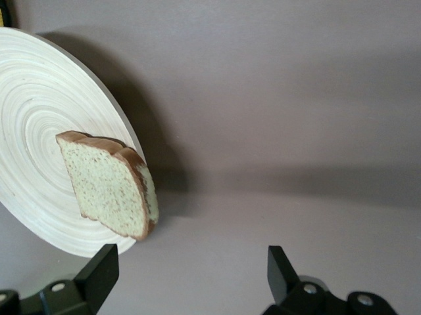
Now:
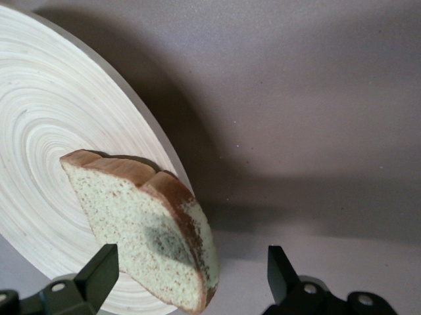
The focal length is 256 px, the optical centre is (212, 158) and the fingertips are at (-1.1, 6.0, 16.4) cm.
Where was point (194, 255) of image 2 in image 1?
[141, 196]
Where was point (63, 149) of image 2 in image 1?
[56, 129]
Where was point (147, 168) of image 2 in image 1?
[118, 145]
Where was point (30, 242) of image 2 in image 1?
[18, 201]
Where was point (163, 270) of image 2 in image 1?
[123, 210]
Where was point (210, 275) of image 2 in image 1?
[151, 211]
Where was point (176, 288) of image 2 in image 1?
[130, 222]
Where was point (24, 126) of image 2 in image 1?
[27, 109]
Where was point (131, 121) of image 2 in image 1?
[110, 114]
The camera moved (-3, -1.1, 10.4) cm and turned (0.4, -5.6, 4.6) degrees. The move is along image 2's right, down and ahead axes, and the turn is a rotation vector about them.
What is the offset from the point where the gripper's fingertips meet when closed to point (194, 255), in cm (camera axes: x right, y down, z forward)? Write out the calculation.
In image 1: (141, 196)
Lens distortion: small
Without the rotation = (141, 196) rotated by (-0.4, 5.6, -4.6) degrees = (170, 201)
Shift in y = 201 − 255 = -54 px
Pixels from centre = 201 − 158 = 43 px
Depth = (focal length × move down − pixels from centre × move ahead) / shift = (256 × (-1.1) − 43 × 10.4) / (-54) = (-281.6 − 447.2) / (-54) = -728.8 / (-54) = 13.5 cm
Right of the camera = (x − centre x) × depth / focal length = (194 − 212) × 13.5 / 256 = -0.9 cm
Down from the camera = (y − centre y) × depth / focal length = (255 − 158) × 13.5 / 256 = 5.1 cm
From the fingertips = (right, down, depth) − fingertips = (-0.9, 5.1, 13.5) − (-1.1, 6.0, 16.4) = (0.2, -0.9, -2.9) cm
Is that point where the fingertips would close? maybe
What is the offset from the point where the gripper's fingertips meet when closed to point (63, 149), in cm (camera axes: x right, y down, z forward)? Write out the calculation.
In image 1: (56, 129)
Lens distortion: small, but the shift is too small to rely on once the turn is undone
Estimated depth ≈ 23.0 cm
Right of the camera = (x − centre x) × depth / focal length = (63 − 212) × 23.0 / 256 = -13.4 cm
Down from the camera = (y − centre y) × depth / focal length = (149 − 158) × 23.0 / 256 = -0.8 cm
From the fingertips = (right, down, depth) − fingertips = (-13.4, -0.8, 23.0) − (-1.1, 6.0, 16.4) = (-12.3, -6.8, 6.6) cm
Is that point where the fingertips would close? no
